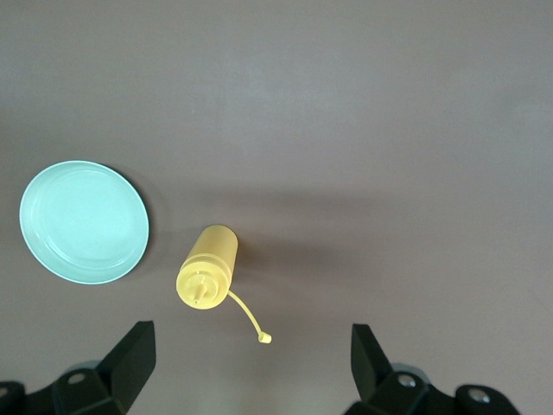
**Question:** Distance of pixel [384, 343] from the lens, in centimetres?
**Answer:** 59.7 centimetres, roughly.

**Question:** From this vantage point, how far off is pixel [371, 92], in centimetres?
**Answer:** Looks like 50.6 centimetres.

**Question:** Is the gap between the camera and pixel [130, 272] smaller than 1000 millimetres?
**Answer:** yes

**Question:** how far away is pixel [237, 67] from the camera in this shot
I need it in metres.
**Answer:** 0.497 metres or so.

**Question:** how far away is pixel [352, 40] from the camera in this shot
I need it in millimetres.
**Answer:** 490 millimetres or so.

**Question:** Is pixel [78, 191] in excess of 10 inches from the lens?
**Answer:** yes

